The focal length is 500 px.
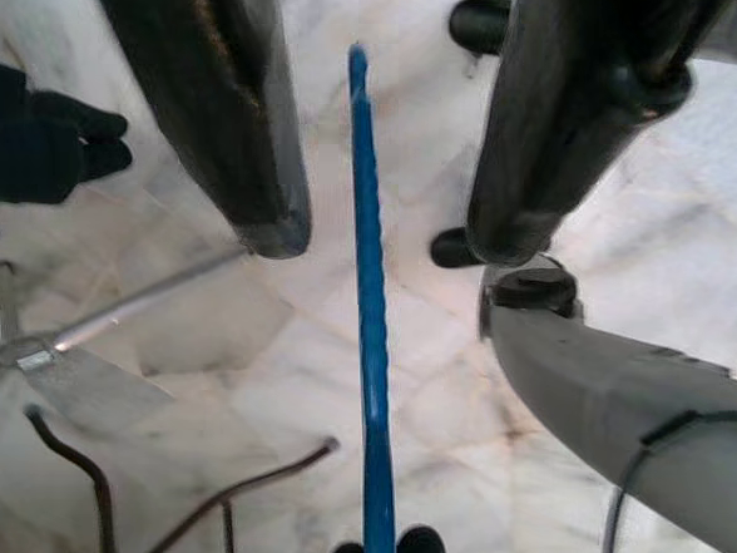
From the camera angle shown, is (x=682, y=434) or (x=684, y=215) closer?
(x=682, y=434)

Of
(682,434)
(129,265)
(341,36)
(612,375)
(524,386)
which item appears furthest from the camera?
(129,265)

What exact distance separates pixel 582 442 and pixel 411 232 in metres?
0.551

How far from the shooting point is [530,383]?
357mm

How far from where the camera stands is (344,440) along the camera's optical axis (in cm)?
98.9

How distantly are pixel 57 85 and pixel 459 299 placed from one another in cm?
71.1

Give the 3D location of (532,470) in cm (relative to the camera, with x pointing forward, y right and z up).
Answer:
(101.9, 33.4, -39.8)

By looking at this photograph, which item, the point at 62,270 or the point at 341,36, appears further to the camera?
the point at 62,270

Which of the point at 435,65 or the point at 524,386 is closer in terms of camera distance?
the point at 524,386

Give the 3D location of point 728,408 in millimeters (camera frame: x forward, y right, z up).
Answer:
(240, 172, -63)

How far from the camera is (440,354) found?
2.994ft

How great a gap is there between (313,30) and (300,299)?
0.420 m

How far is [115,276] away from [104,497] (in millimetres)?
375

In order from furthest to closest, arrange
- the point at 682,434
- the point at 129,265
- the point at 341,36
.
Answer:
the point at 129,265, the point at 341,36, the point at 682,434

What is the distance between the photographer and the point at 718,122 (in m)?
0.749

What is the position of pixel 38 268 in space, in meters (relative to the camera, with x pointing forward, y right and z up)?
(0.873, -0.584, 0.013)

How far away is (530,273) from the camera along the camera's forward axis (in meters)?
0.462

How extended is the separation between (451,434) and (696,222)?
22.13 inches

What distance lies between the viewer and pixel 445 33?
2.348ft

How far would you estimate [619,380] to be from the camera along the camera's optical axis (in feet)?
0.943

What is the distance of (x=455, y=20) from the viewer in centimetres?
69.4

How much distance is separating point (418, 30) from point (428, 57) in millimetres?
37

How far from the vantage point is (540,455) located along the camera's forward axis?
1003mm
